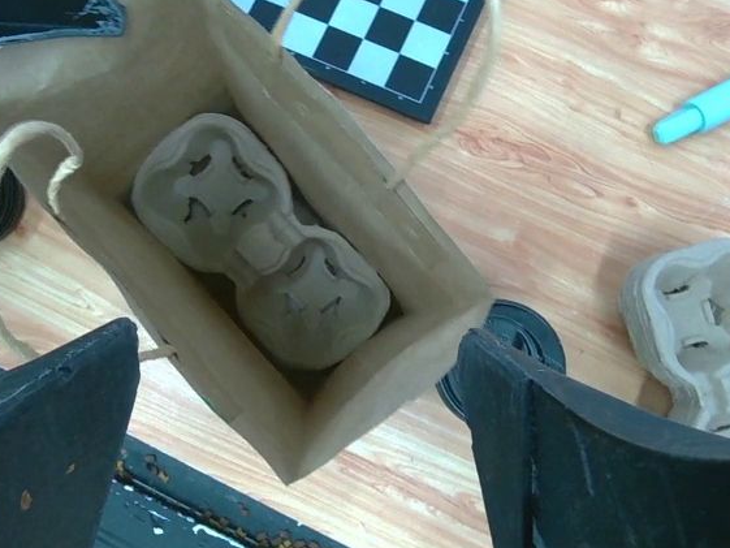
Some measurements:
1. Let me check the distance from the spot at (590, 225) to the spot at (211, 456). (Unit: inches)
Approx. 15 inches
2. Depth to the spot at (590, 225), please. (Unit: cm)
Approx. 51 centimetres
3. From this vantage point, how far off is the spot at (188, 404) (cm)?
Approx. 47 centimetres
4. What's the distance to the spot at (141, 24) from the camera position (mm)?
Approx. 241 millimetres
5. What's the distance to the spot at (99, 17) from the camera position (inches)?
Approx. 9 inches
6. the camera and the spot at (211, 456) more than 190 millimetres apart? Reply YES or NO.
YES
